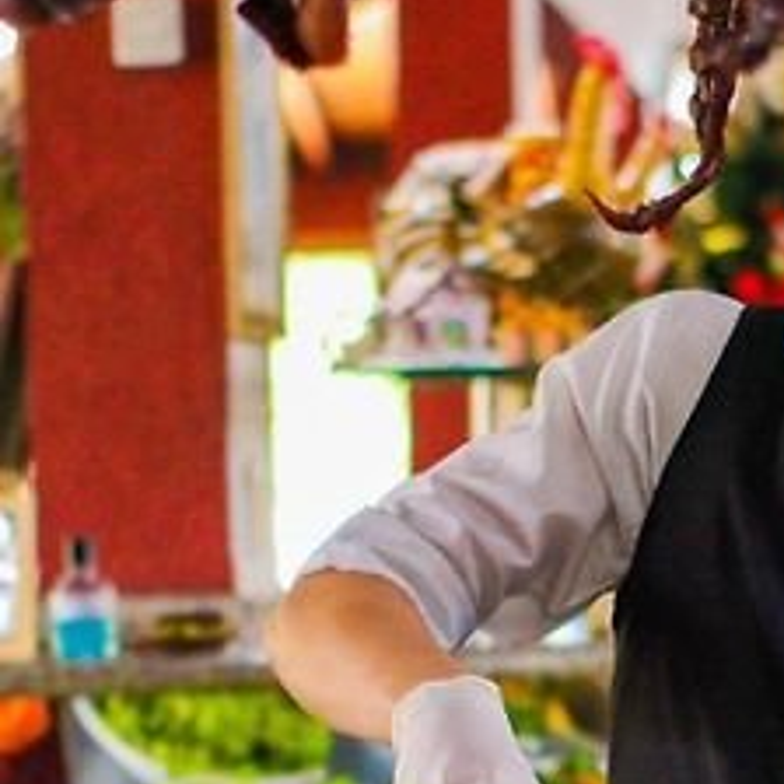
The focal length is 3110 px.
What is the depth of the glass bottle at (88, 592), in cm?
539.5
